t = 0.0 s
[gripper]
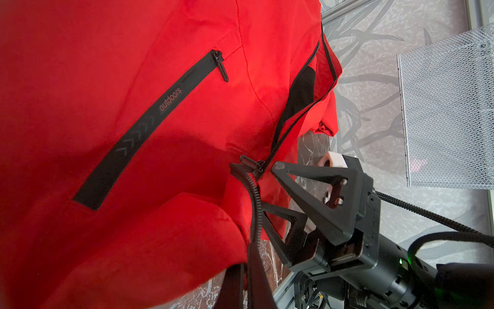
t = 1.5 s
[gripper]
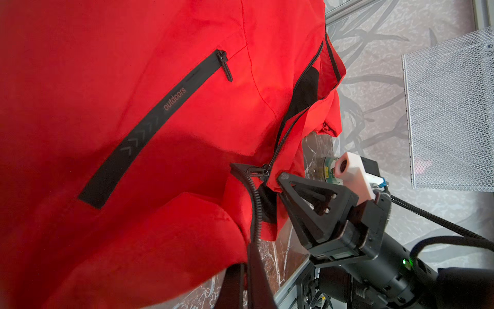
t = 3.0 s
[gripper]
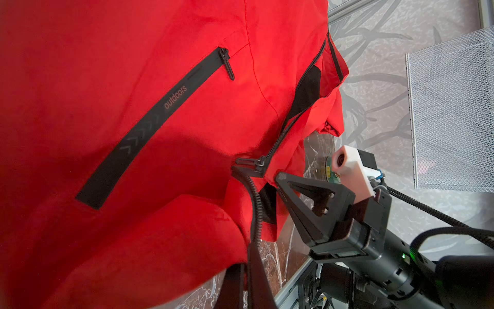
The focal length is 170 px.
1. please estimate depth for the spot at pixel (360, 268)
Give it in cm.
17.0
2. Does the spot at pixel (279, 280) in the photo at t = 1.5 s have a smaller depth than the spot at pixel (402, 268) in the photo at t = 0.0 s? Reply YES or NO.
NO
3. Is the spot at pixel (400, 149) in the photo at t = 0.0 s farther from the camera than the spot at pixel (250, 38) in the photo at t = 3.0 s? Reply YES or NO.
YES
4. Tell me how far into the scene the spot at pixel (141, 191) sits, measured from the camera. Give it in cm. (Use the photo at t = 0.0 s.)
13.7
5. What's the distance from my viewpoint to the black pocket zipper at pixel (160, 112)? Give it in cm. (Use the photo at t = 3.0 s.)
14.2
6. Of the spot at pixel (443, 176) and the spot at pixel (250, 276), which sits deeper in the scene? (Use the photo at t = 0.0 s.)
spot at pixel (443, 176)
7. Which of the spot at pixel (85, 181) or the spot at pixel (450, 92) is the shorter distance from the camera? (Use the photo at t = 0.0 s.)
spot at pixel (85, 181)
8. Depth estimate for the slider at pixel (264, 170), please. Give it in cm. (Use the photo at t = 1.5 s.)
20.3
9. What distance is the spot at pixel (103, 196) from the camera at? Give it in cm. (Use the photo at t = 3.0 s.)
11.3
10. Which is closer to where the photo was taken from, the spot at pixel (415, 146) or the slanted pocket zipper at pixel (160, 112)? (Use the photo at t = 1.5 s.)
slanted pocket zipper at pixel (160, 112)
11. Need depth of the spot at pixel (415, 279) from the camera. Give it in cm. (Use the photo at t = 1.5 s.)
16.1
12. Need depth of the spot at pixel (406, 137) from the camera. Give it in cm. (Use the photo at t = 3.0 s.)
55.7
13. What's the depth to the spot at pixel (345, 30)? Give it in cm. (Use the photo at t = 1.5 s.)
67.0
